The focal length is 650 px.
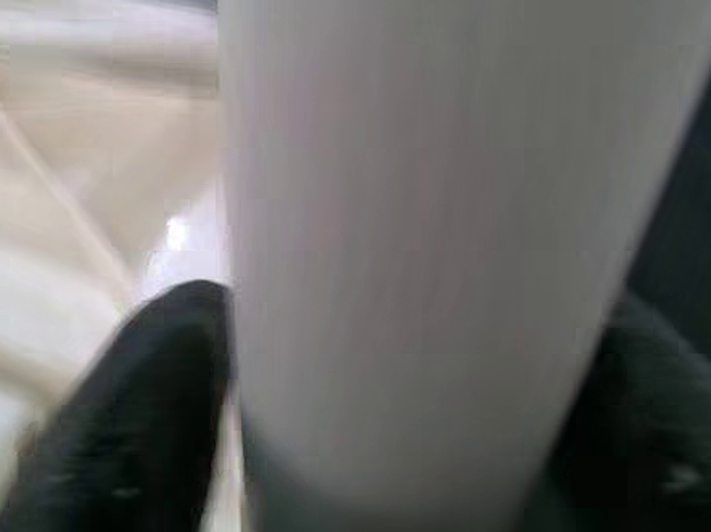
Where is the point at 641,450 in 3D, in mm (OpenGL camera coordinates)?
(27, -18, -67)

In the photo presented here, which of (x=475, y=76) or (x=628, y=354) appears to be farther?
(x=628, y=354)

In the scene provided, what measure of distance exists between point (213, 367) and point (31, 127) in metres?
0.28

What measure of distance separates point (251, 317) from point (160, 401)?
0.054ft

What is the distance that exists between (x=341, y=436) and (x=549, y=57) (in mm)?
37

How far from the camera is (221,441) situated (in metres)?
0.08

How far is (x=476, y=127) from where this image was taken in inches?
2.03

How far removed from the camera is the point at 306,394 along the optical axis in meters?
0.06

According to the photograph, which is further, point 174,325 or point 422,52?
point 174,325

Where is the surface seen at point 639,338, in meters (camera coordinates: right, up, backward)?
(0.030, -0.008, -0.073)

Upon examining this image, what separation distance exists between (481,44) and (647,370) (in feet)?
0.13

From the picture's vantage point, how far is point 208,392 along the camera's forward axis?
2.96 inches

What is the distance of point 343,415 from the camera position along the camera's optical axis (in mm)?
60

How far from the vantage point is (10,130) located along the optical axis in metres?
0.31

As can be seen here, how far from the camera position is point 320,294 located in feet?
0.18

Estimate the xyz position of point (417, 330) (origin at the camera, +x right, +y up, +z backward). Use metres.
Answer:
(0.005, -0.005, -0.056)

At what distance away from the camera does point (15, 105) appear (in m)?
0.32

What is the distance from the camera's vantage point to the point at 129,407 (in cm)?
6.7

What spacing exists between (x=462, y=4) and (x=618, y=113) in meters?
0.02

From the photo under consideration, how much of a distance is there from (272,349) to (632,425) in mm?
36
